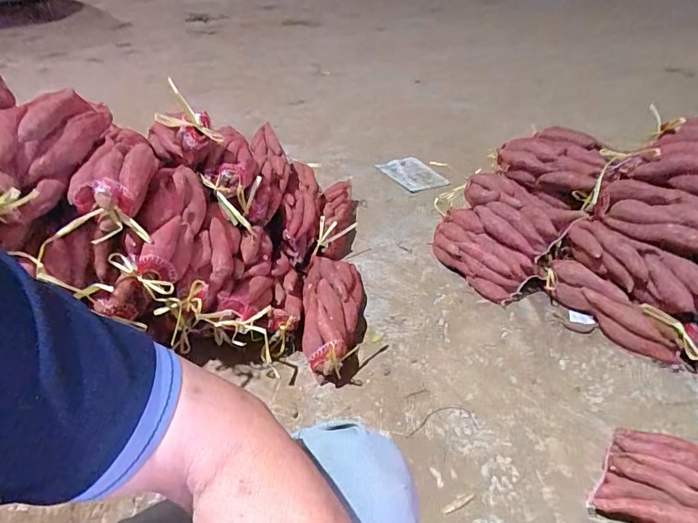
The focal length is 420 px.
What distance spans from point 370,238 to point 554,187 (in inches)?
22.28

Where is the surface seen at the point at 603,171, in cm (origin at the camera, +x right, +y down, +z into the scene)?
(66.4, -23.5, 109.3)

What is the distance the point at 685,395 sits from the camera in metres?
0.92

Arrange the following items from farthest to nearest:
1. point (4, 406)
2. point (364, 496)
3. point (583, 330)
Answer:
point (583, 330)
point (364, 496)
point (4, 406)

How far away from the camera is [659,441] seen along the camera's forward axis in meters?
0.75

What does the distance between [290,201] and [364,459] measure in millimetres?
1017

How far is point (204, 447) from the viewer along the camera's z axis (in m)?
0.25

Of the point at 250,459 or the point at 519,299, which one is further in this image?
the point at 519,299

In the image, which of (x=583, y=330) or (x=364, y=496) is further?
(x=583, y=330)

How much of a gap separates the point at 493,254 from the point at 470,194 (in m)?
0.23

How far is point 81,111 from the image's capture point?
2.772 feet

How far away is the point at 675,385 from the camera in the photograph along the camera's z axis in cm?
94.1

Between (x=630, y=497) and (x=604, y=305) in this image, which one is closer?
(x=630, y=497)

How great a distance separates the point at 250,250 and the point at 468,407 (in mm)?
621

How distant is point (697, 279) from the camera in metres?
0.92

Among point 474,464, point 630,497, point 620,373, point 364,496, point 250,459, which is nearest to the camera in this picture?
point 250,459

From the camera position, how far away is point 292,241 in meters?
1.18

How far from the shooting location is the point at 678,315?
37.74 inches

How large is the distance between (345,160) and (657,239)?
130.1 centimetres

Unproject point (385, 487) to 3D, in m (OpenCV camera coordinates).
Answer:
(0.026, 0.166, 0.306)

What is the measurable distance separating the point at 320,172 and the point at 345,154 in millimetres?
211

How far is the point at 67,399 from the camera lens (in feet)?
0.67

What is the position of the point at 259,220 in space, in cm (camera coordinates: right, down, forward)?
(-24.5, -11.2, 115.4)
